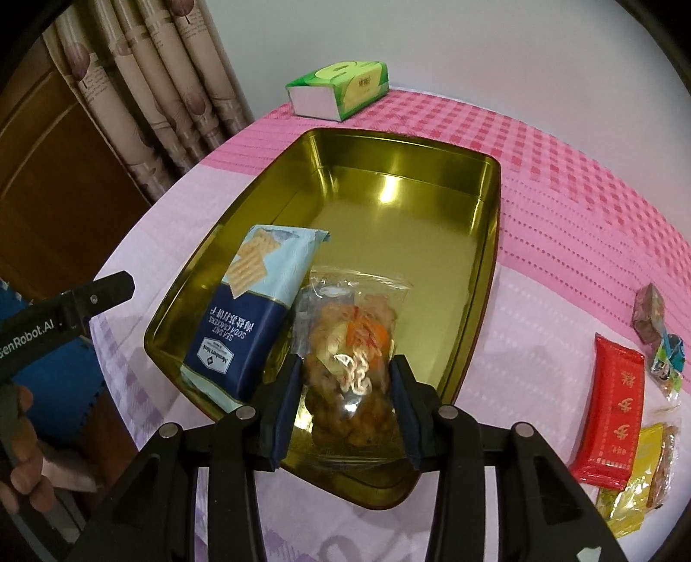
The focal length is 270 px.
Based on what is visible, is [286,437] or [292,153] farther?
[292,153]

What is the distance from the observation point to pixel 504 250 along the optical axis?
179 mm

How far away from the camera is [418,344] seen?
157 millimetres

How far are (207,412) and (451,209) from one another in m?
0.223

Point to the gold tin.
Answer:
(488, 242)

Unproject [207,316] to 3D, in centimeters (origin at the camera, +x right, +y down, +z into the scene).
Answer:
(-8.6, 1.5, 15.2)

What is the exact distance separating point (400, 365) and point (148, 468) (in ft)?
0.328

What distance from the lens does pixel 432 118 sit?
0.288 m

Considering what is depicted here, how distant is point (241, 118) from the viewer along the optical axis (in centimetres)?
65.4

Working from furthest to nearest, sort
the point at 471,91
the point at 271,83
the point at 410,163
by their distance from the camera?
the point at 271,83 → the point at 471,91 → the point at 410,163

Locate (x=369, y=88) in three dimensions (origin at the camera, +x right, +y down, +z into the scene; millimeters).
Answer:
(37, -300, 305)

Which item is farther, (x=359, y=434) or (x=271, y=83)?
(x=271, y=83)

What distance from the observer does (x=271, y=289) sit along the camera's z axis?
0.147 m

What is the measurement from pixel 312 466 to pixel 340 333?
0.206 feet

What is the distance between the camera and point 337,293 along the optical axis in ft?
0.438

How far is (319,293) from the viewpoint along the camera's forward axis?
0.135m

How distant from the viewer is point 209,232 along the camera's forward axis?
16.7 centimetres

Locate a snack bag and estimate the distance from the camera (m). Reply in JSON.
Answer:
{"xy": [352, 346], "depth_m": 0.112}

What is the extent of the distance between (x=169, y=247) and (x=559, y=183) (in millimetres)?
442
